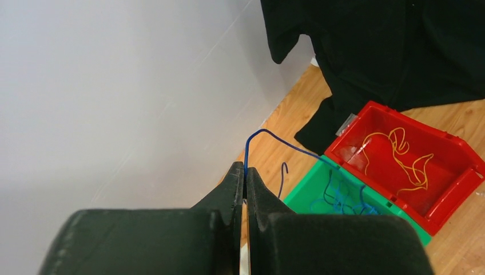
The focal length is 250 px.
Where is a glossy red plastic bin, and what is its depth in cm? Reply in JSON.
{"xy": [455, 167], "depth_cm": 35.8}
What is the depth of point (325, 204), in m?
0.447
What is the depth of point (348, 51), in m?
0.396
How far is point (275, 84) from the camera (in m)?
0.582
